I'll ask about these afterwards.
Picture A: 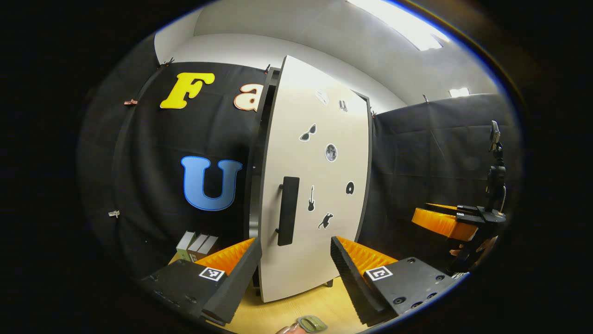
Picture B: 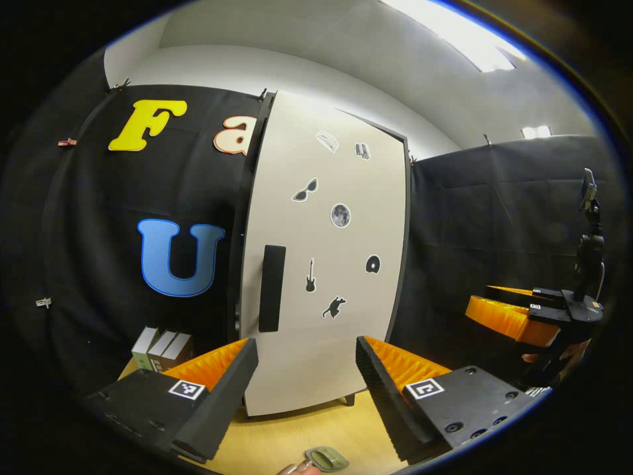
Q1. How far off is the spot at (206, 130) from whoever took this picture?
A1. 0.670 m.

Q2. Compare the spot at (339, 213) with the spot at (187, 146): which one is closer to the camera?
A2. The spot at (339, 213).

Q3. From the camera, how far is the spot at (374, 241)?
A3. 0.431 m.

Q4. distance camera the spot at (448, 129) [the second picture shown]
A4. 1.959 m.

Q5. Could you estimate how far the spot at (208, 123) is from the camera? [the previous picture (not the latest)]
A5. 0.658 m.

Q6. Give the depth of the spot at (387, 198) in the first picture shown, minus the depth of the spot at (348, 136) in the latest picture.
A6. 0.528 m.

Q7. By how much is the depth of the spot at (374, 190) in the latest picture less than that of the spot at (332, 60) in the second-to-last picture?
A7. 0.914 m.

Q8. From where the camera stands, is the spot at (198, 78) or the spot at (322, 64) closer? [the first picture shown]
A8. The spot at (198, 78).

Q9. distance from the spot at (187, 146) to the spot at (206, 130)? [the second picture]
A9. 0.117 m.

